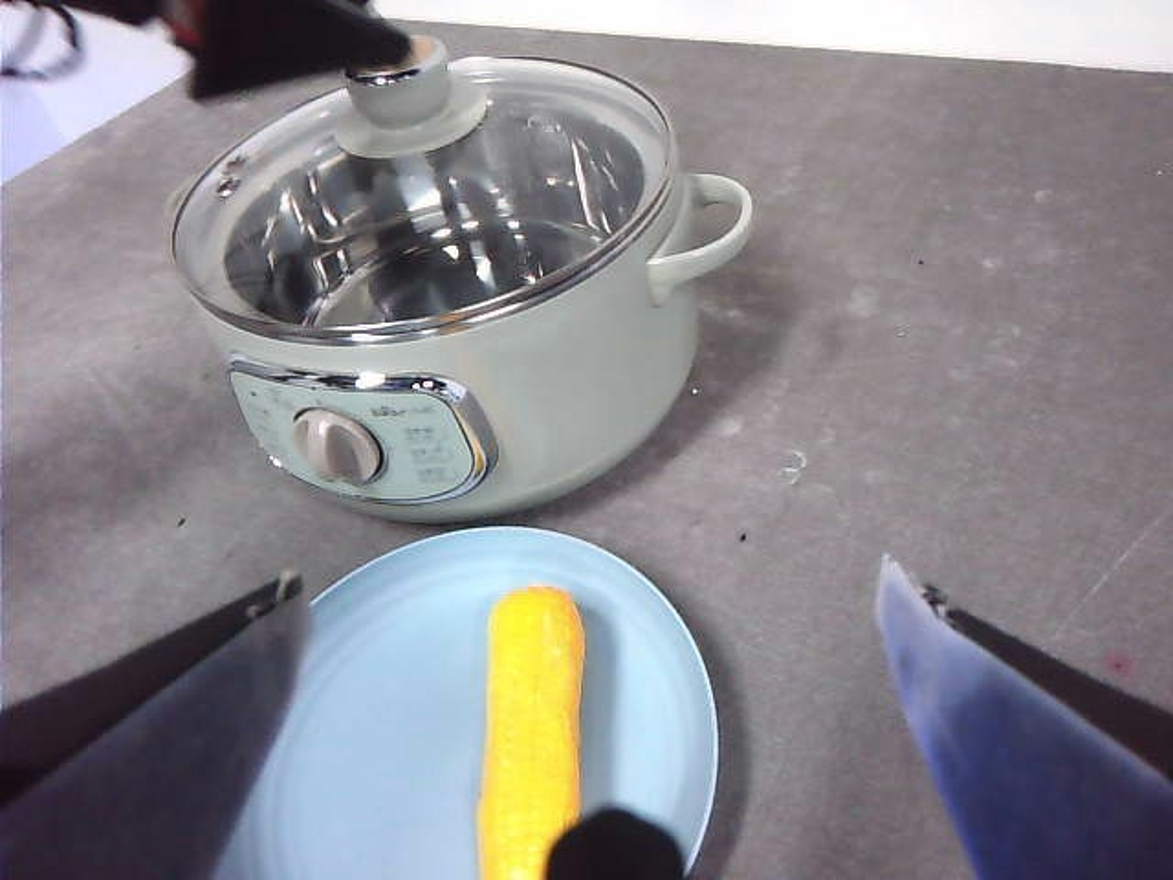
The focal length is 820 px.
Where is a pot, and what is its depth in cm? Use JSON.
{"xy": [437, 266], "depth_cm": 50.5}
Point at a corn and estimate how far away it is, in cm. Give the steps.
Location: (526, 807)
Endpoints: (487, 731), (578, 734)
Apparent size = √((578 − 487)² + (734 − 731)²) = 91 px
Physical size ≈ 3.5 cm
Distance = focal length × physical size ÷ apparent size = 820 × 3.5 ÷ 91 = 31.5 cm
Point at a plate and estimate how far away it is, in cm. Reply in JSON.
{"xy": [369, 787], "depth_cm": 33.3}
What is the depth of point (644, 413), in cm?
40.0
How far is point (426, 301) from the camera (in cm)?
49.8
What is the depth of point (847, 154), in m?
0.60
